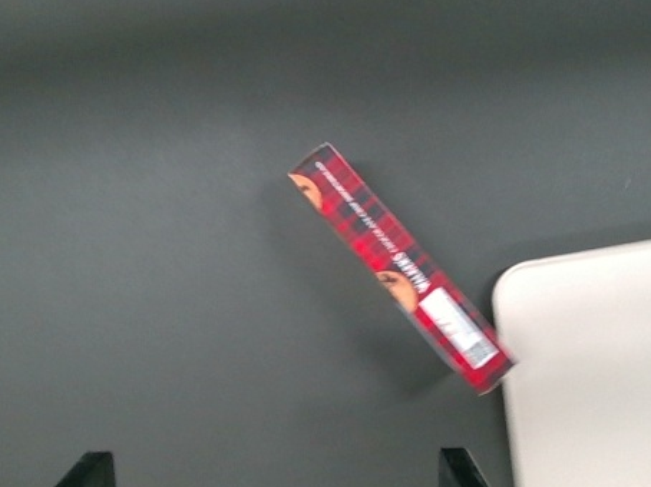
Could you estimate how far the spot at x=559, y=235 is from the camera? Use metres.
0.536 metres
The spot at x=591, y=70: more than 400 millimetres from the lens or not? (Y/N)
Y
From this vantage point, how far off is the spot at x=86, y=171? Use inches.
20.7 inches
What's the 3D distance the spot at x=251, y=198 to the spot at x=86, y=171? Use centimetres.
15.8 centimetres
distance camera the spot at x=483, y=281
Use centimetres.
53.6 centimetres
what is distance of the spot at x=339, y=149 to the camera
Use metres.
0.533 metres
